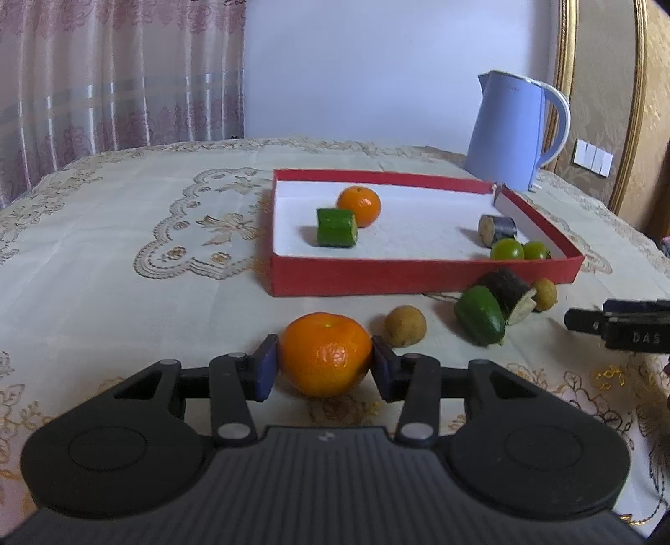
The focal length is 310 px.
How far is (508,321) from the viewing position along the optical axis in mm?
204

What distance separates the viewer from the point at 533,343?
0.191 m

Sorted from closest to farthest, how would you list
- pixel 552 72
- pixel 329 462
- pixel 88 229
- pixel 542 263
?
pixel 329 462, pixel 542 263, pixel 88 229, pixel 552 72

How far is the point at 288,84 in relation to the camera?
3.674 ft

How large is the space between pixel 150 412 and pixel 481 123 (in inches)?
25.71

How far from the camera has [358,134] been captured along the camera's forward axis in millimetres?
1161

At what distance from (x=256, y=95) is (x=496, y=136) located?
1.040 meters

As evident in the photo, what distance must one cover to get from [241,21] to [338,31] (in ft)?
1.409

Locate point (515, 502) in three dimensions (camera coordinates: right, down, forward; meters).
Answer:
(0.032, 0.041, 0.035)

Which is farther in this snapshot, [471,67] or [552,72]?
[471,67]

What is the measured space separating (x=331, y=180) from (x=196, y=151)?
0.327 meters

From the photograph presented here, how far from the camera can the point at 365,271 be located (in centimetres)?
21.1

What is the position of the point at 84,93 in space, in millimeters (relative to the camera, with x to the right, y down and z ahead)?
(-656, -467, 552)

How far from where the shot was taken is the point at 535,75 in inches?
30.65

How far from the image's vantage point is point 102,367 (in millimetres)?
146

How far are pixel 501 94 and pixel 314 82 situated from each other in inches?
33.16

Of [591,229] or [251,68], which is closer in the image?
[591,229]

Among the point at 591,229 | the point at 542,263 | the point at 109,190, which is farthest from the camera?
the point at 591,229

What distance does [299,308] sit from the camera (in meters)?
0.210

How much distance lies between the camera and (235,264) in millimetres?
246

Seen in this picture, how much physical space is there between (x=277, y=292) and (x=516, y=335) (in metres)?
0.180

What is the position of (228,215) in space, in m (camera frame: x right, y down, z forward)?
(-0.104, -0.054, 0.317)

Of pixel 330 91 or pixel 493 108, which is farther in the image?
pixel 330 91
